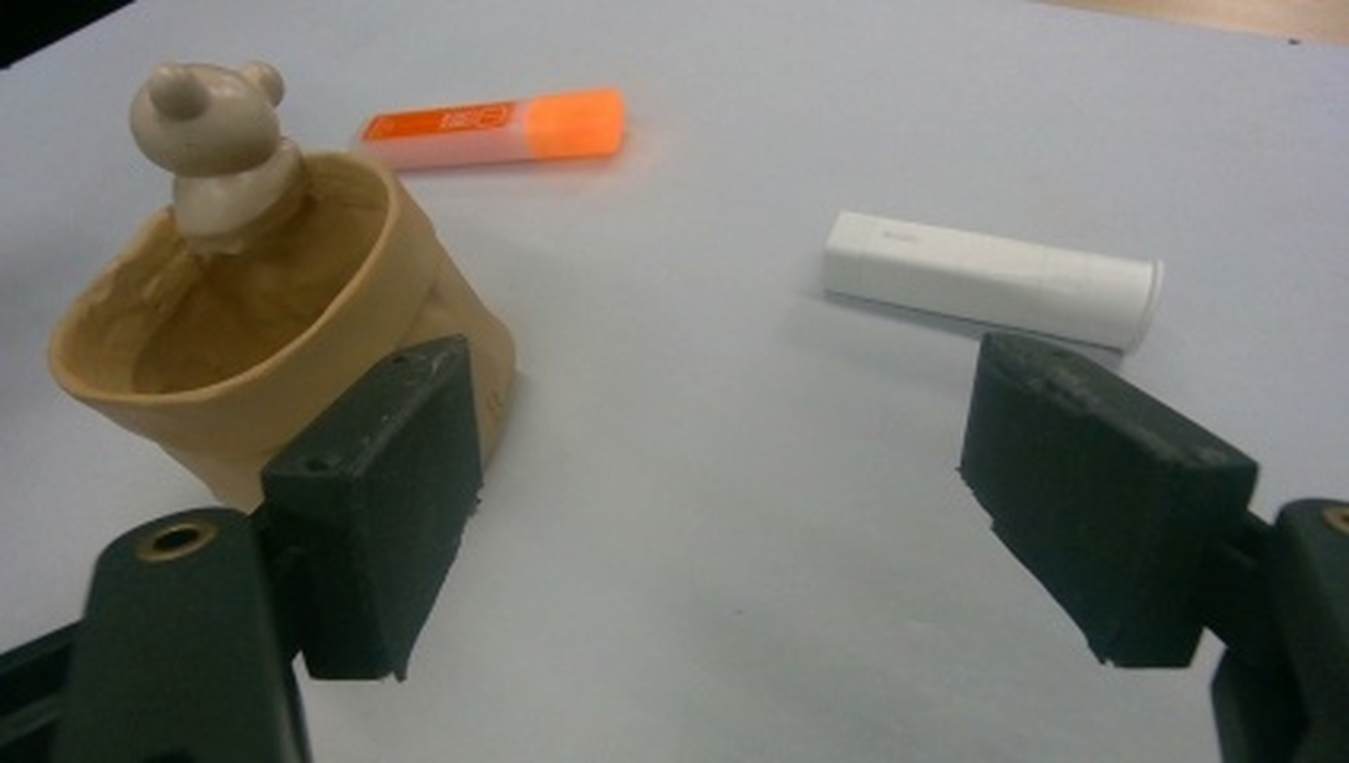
The width across the white capped stick near (991, 278) works out to 26 mm.
Along the camera's viewing axis, the white capped stick near (991, 278) is 193 mm out.
